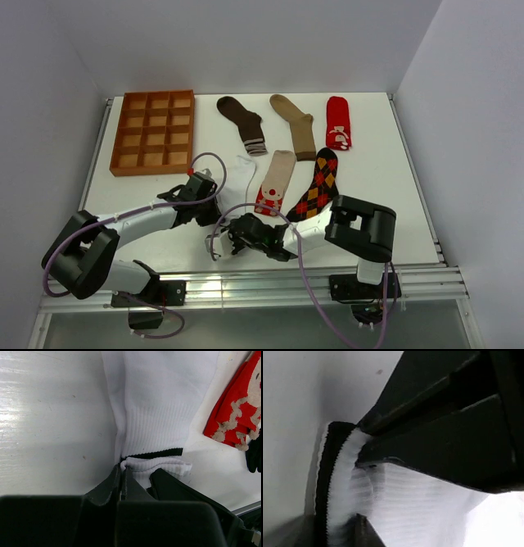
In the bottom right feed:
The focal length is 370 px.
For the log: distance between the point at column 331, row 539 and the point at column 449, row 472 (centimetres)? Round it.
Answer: Approx. 6 cm
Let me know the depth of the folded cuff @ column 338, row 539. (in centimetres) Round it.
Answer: Approx. 14 cm
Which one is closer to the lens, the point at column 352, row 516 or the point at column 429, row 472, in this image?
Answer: The point at column 429, row 472
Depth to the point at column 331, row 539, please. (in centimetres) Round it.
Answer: Approx. 14 cm
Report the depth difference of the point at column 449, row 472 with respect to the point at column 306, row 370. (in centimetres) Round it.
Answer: Approx. -4 cm
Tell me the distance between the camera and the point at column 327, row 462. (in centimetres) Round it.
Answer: Approx. 14 cm
